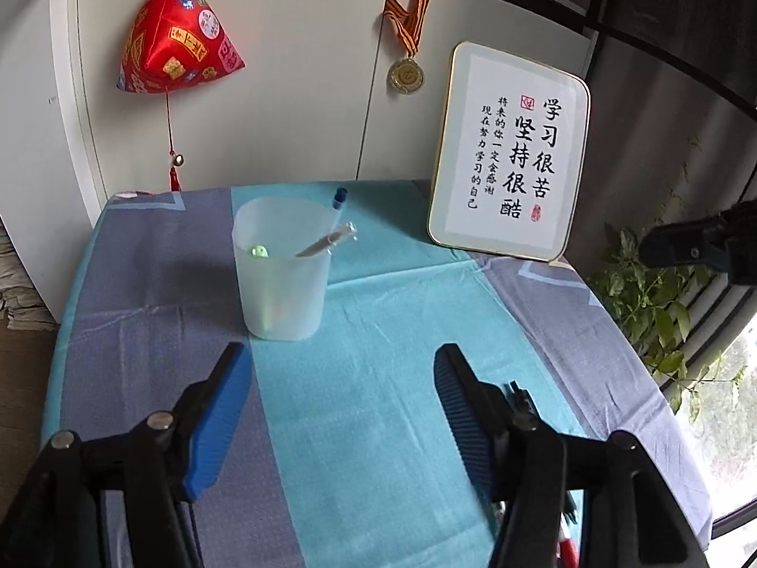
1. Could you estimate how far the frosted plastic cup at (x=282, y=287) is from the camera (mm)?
243 mm.
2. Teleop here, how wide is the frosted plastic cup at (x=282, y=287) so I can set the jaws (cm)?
6.3 cm.
